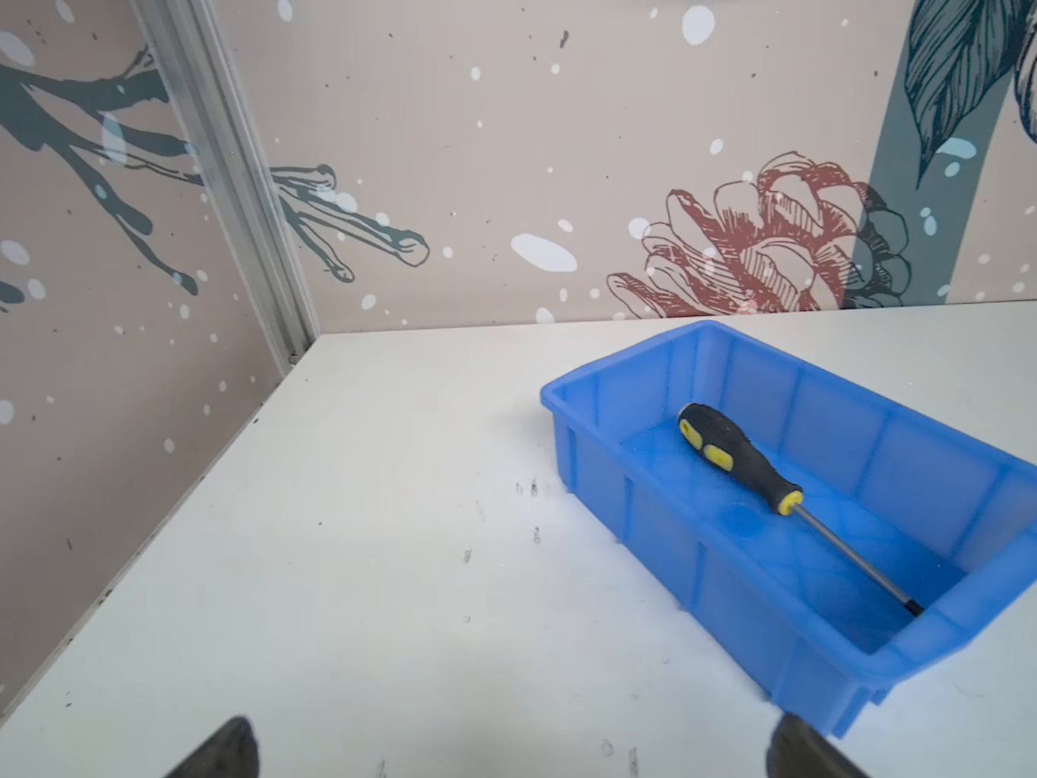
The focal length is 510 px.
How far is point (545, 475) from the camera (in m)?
0.323
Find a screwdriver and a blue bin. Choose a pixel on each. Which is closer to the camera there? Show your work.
Screwdriver: at (706, 428), depth ≈ 29.9 cm
Blue bin: at (959, 517), depth ≈ 22.9 cm
Compare the depths: 22.9 < 29.9
Answer: blue bin
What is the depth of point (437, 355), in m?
0.458
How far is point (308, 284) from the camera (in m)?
0.533
